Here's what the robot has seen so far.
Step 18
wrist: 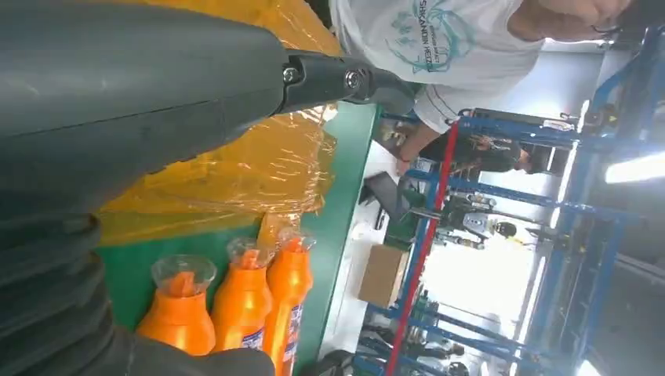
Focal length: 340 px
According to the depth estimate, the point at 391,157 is 47.1 in from the camera.
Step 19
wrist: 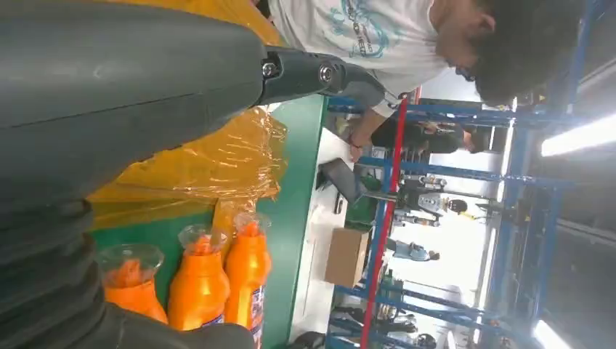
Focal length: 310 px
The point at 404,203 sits 134.3 in from the camera.
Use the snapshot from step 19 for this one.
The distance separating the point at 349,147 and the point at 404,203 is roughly 92.8 in.
